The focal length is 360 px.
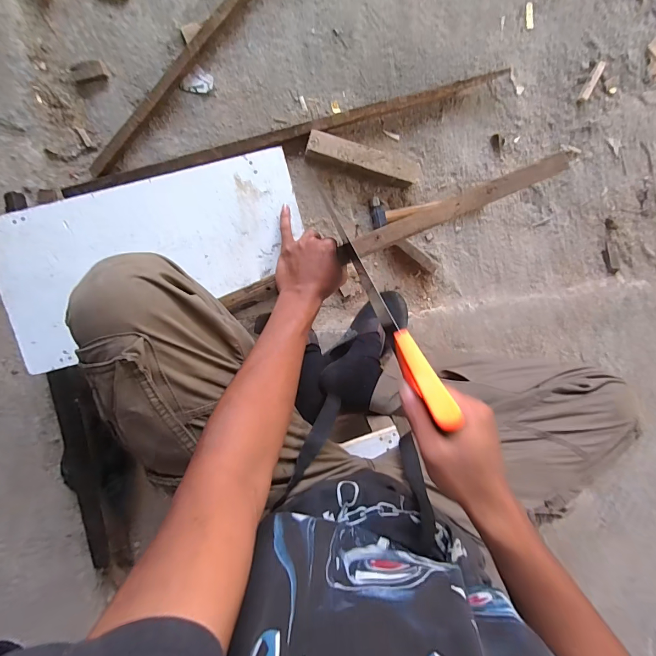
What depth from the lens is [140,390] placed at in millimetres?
319

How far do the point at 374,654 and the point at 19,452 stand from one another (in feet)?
2.843

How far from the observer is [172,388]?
0.339 meters

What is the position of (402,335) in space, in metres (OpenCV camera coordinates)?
(0.074, 0.005, 0.361)

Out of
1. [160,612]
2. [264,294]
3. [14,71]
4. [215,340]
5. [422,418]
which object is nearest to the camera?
[160,612]

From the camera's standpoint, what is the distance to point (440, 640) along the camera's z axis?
8.85 inches

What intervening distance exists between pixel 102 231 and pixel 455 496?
1.764ft

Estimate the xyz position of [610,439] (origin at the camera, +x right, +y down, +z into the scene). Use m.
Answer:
(0.406, 0.156, 0.537)

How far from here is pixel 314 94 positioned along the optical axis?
71.9cm

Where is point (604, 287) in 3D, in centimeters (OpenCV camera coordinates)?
(63.6, -10.1, 82.9)

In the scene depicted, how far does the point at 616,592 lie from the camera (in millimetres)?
951

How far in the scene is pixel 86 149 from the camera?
2.299 ft

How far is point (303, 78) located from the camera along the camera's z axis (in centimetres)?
70.8

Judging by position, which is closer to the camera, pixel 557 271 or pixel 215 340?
pixel 215 340

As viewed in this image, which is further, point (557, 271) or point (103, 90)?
point (557, 271)

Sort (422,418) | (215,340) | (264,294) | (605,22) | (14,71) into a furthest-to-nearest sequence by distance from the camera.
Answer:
(605,22), (14,71), (264,294), (215,340), (422,418)

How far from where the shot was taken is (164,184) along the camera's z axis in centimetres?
48.1

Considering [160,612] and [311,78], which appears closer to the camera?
[160,612]

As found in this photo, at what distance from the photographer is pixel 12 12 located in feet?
2.062

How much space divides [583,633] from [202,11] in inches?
42.12

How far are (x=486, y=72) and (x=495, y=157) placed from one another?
17.8 cm

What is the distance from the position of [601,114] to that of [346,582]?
1.016 metres

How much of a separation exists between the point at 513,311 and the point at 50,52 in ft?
3.663
